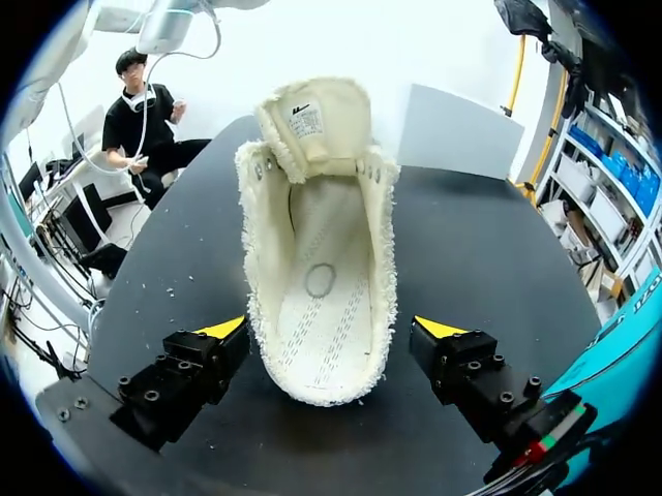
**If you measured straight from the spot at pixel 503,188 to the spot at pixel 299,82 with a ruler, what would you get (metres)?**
0.419

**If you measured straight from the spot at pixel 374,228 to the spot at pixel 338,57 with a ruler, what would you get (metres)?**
1.409

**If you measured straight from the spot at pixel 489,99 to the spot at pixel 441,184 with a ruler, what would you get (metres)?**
1.665

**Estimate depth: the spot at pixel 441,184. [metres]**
0.300

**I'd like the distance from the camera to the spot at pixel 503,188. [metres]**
0.329

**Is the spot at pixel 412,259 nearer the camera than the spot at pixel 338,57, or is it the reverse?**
spot at pixel 412,259

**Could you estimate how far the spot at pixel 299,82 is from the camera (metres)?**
0.128

